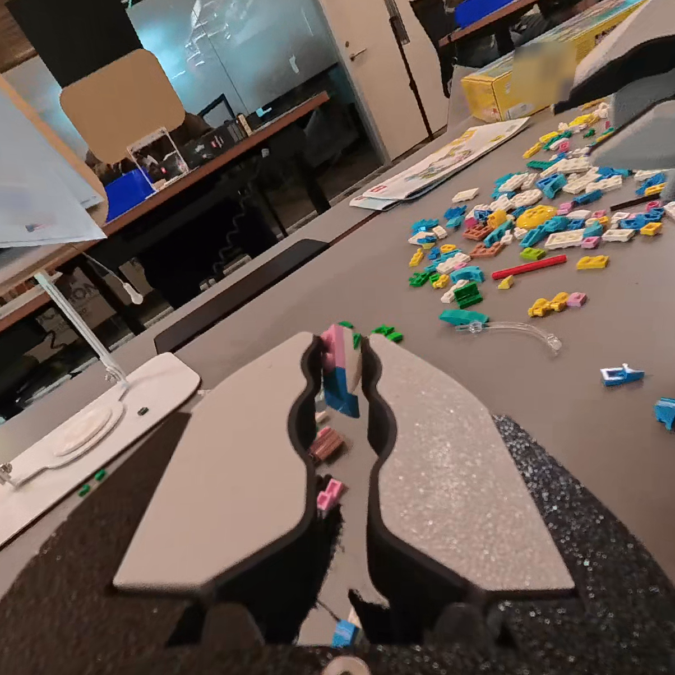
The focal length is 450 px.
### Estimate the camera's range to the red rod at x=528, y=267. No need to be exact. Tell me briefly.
From the viewpoint of this photo, the red rod at x=528, y=267 is 31 cm away.

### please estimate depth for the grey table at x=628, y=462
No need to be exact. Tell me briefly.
Along the camera's viewing axis, the grey table at x=628, y=462 is 17 cm out.

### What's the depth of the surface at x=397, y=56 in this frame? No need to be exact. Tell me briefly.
In this image, the depth of the surface at x=397, y=56 is roughly 421 cm.

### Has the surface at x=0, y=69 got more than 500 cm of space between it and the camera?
No.

